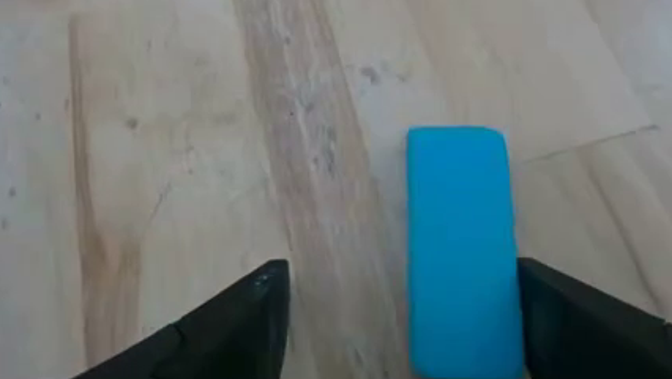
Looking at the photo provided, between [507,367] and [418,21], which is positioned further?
[418,21]

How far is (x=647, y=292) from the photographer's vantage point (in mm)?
100

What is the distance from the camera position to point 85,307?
10.6cm

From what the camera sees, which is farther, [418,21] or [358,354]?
[418,21]

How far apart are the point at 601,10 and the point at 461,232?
75 mm

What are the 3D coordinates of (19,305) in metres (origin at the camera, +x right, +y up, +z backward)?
(-0.066, -0.024, -0.107)

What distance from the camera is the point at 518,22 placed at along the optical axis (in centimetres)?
12.7

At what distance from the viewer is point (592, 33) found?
0.124m

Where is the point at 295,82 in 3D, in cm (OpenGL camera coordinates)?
(-1.0, 2.6, -12.4)

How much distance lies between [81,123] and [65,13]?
3.6 centimetres

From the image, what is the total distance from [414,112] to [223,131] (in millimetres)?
45

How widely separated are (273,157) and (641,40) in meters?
0.094

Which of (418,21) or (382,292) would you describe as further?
(418,21)

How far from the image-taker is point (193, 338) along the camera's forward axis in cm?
7.1

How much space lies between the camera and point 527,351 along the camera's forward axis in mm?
97

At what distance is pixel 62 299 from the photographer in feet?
0.352

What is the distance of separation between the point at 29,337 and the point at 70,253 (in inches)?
0.71

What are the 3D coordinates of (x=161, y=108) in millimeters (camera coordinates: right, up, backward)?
(-42, 20, -124)

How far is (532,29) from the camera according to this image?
126 mm

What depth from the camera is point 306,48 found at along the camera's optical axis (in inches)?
5.04

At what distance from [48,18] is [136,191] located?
6.1cm
